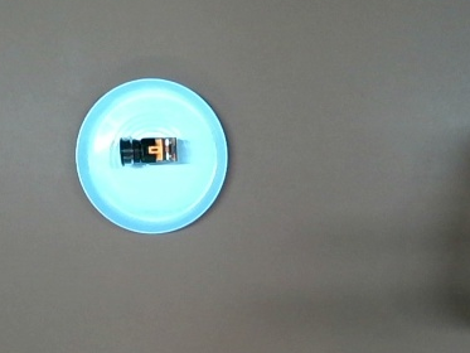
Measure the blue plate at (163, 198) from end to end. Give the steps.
Physical size ≈ 18.4 cm
Endpoints: (151, 78), (151, 232)
Apparent size = 232 - 78 = 154 px
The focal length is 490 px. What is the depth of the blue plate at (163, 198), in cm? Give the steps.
Depth = focal length · physical size / apparent size = 490 · 18.4 / 154 = 58.5 cm
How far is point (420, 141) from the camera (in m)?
0.585
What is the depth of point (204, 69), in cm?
58.7
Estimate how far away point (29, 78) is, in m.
0.600
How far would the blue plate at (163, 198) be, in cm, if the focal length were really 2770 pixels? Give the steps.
Depth = focal length · physical size / apparent size = 2770 · 18.4 / 154 = 331.0 cm
